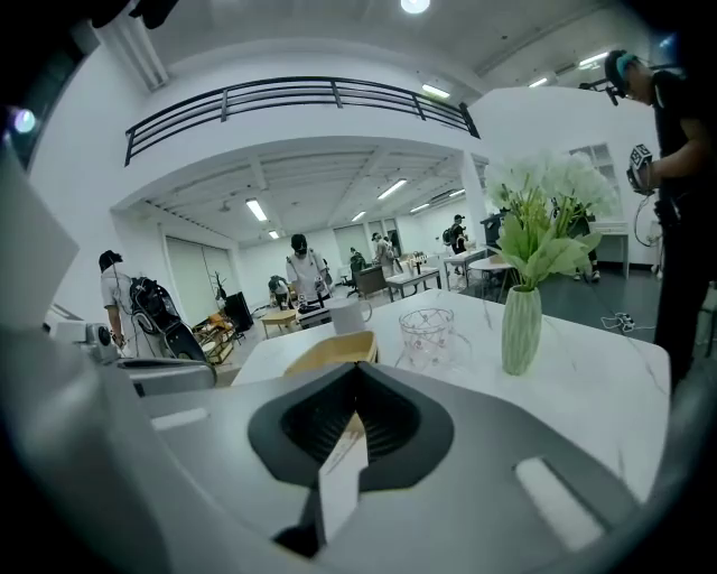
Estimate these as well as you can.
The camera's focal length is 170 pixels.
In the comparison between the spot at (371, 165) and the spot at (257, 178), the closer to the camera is the spot at (257, 178).
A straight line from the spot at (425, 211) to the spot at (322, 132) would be 438 centimetres long.
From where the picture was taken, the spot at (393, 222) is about 524 centimetres away.
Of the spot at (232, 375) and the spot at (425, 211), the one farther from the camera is the spot at (425, 211).
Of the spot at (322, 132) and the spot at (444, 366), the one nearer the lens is the spot at (444, 366).
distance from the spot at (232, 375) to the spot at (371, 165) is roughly 419 centimetres
